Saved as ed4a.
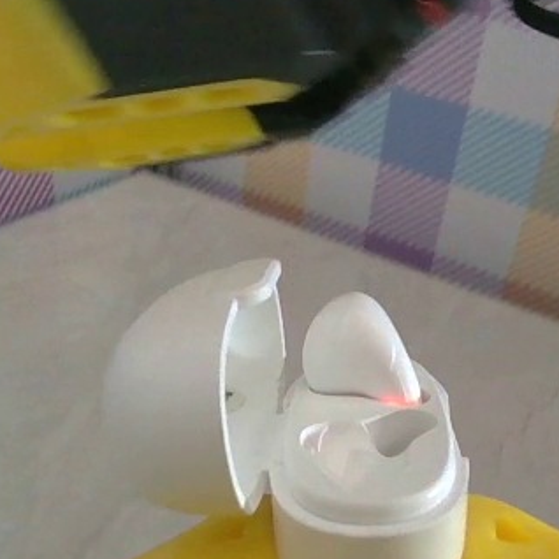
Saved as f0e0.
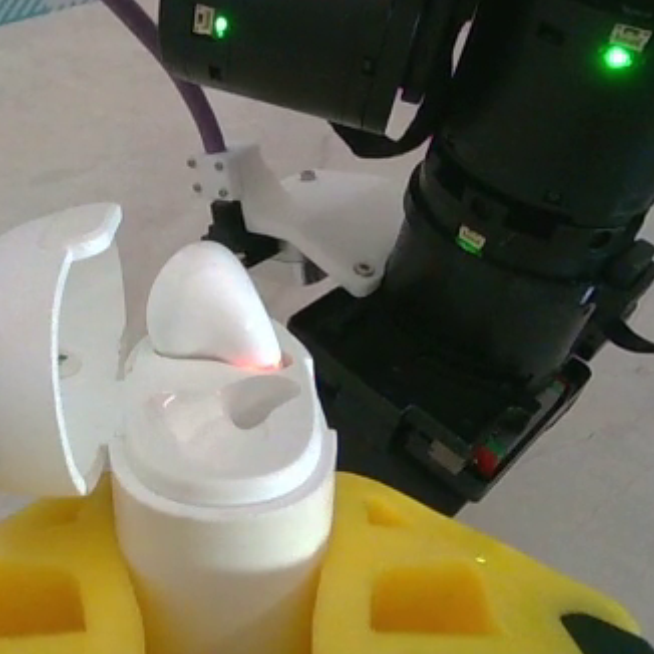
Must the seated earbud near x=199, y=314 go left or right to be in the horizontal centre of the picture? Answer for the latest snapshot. right
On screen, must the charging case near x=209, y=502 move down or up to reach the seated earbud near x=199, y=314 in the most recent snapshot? up
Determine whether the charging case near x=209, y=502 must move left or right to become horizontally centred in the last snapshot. right
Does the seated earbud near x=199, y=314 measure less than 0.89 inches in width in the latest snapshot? yes
